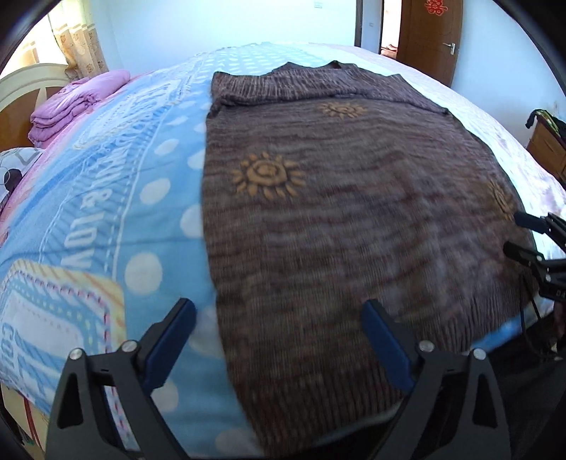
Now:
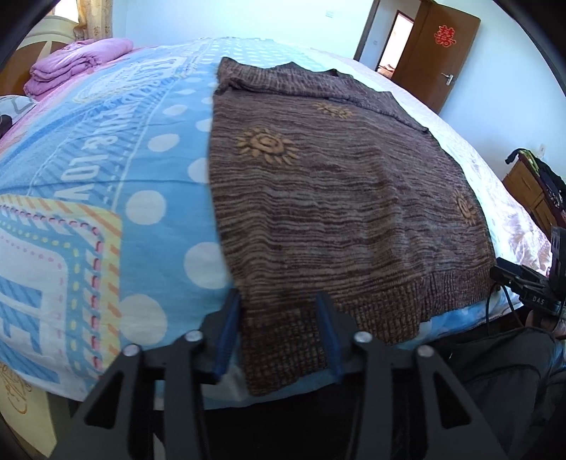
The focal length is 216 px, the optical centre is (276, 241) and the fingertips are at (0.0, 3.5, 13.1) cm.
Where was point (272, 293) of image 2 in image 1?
[283, 363]
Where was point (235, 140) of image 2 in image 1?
[230, 175]
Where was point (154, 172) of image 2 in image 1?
[147, 230]
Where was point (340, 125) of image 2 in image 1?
[351, 128]
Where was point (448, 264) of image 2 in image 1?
[490, 278]
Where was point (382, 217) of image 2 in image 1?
[414, 244]
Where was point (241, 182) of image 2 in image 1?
[238, 232]
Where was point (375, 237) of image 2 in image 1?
[406, 271]
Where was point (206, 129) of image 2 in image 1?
[199, 166]
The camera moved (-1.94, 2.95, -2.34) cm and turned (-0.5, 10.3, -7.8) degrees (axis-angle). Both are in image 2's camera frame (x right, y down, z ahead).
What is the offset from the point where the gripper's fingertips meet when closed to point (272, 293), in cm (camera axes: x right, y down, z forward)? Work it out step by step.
Match in image 1: (283, 363)
Lens distortion: too large to triangulate
Depth ≈ 11.6 cm
Right of the camera = (x - centre x) * depth / focal length = (272 - 276) * 11.6 / 216 = -0.2 cm
Down from the camera = (y - centre y) * depth / focal length = (293 - 241) * 11.6 / 216 = 2.8 cm
From the fingertips = (right, down, depth) - fingertips = (-0.2, 2.8, 11.6) - (0.0, 3.5, 13.1) = (-0.2, -0.7, -1.5) cm
Is that point where the fingertips would close? yes
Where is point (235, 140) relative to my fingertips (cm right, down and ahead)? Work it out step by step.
Match in image 1: (230, 175)
Lens distortion: small
Without the rotation = (230, 175) rotated by (0.5, -10.3, 7.8) degrees = (198, 161)
Shift in x = 198 - 235 = -37 px
Pixels from centre = 198 - 276 = -78 px
Depth = (focal length * move right - pixels from centre * move ahead) / shift = (216 * (-1.94) - (-78) * (-2.34)) / (-37) = (-419.04 - 182.52) / (-37) = -601.56 / (-37) = 16.3 cm
Right of the camera ≈ -3.4 cm
Down from the camera ≈ -8.3 cm
From the fingertips = (right, down, depth) - fingertips = (-3.4, -8.3, 16.3) - (0.0, 3.5, 13.1) = (-3.4, -11.8, 3.2) cm
Is that point where the fingertips would close? no
